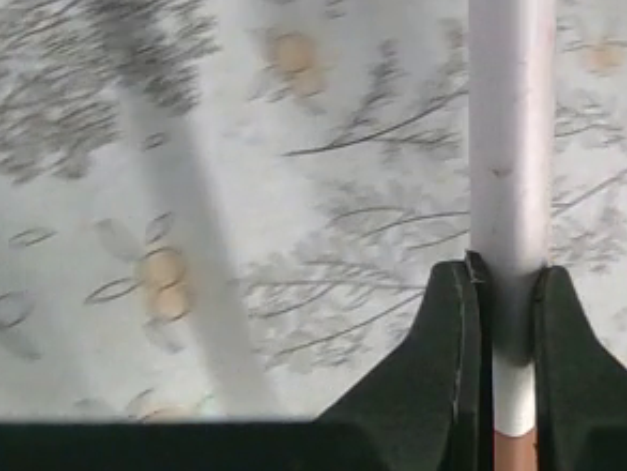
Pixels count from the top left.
Q: Let me know the depth of the point at (533, 332). Give it in millimetres. Just the number.
A: 108
Q: Let me know the depth of the marker seen at (516, 65). Give it in millimetres. Just the number.
A: 120
Q: Let me know the depth of the point at (238, 97). Give it in millimetres. Just the number.
A: 227
Q: Let me know the depth of the point at (298, 358). Give it in millimetres. Just the number.
A: 234
Q: Let me know the depth of the point at (328, 347). Give it in millimetres. Just the number.
A: 237
